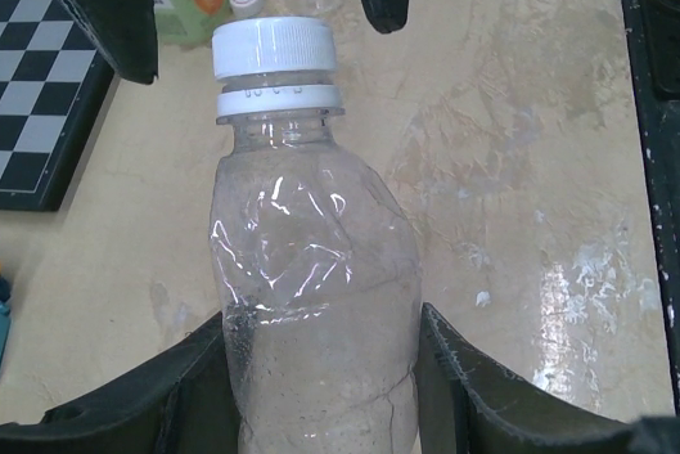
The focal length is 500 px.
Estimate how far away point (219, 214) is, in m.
0.114
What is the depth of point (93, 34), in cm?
14.3
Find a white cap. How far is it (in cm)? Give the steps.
Pixel: (287, 43)
Endpoints: (213, 50), (333, 42)
Size in the image = sqrt((333 - 213)^2 + (50 - 42)^2) = 120 px
True size: about 2.8 cm
Distance = focal length * true size / size in the image = 500 * 2.8 / 120 = 11.7 cm
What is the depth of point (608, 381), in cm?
28.8
